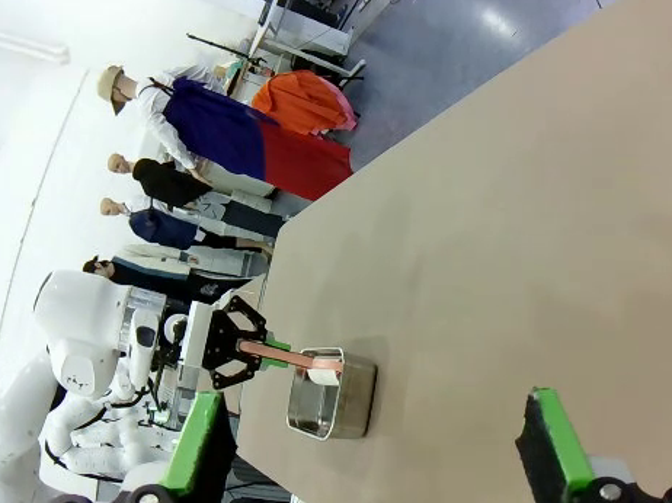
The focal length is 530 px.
The table at column 557, row 230 is at a depth of 1.5 ft.
Looking at the spot at column 312, row 269 and the spot at column 179, row 183, what sits nearer the lens is the spot at column 312, row 269.
From where the picture was taken, the spot at column 47, row 131 is about 13.9 ft away.
From the viewpoint of this photo, the spot at column 271, row 150 is 8.3 ft away.
Relative to the camera, the spot at column 230, row 15 sits at a depth of 12.9 ft.
